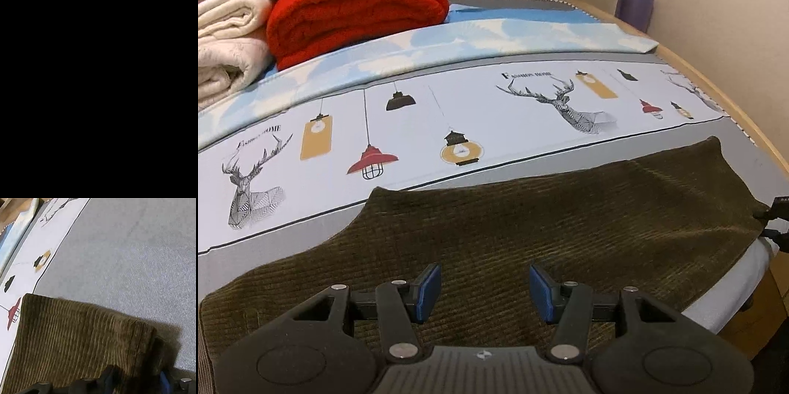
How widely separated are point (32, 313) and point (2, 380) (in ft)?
0.865

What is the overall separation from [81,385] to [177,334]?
0.403ft

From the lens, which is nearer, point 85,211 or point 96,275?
point 96,275

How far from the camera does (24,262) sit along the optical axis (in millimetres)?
608

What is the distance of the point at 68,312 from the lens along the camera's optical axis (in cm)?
22.3

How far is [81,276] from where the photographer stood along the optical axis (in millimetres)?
337

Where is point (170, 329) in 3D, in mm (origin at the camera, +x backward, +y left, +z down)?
(-187, -71, 32)

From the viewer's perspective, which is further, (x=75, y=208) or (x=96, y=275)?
(x=75, y=208)

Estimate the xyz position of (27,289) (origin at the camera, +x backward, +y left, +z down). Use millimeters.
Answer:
(-479, 174, -19)

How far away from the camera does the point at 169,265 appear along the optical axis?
0.226 m

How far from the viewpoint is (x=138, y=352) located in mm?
146

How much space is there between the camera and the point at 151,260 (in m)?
0.248

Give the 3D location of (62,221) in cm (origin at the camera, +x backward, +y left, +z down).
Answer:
(-55.6, 11.1, -21.8)

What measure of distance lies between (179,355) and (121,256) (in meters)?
0.173

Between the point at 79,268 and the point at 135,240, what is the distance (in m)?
0.113

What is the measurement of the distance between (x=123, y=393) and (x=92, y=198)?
1.598 feet

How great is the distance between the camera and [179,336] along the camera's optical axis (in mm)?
177

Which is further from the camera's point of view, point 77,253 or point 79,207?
point 79,207

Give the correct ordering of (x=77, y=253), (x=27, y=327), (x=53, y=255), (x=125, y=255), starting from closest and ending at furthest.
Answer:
(x=27, y=327)
(x=125, y=255)
(x=77, y=253)
(x=53, y=255)

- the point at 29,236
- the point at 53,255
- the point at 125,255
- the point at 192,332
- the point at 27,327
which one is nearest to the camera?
the point at 192,332

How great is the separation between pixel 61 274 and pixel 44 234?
0.274 m

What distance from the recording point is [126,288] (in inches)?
9.98

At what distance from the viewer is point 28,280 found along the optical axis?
50.4 centimetres
